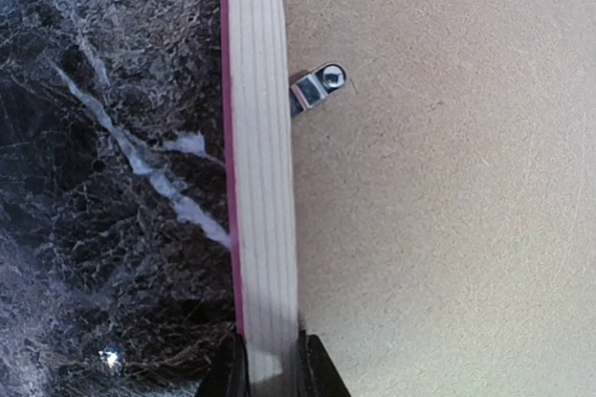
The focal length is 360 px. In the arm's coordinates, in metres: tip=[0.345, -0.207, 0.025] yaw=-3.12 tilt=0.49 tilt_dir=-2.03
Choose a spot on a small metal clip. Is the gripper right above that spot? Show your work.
Small metal clip: at (312, 88)
Where the gripper would land: (265, 338)
Offset right in the image ≈ 0.013 m
Offset up in the image ≈ 0.073 m
Image right, in the arm's axes = (cos(yaw), sin(yaw)) = (cos(-3.12), sin(-3.12)) = (-1.000, -0.022)
Image up, in the arm's axes = (-sin(yaw), cos(yaw)) = (0.022, -1.000)
Move = offset right × image right + offset up × image up = 0.013 × (-1.000, -0.022) + 0.073 × (0.022, -1.000) = (-0.011, -0.073) m
Target = tip + move = (0.345, -0.207) + (-0.011, -0.073) = (0.334, -0.280) m
Length of the move = √((-0.011)² + (-0.073)²) = 0.074 m
Lined up (within 0.02 m)? 0.074 ≥ 0.02, so no
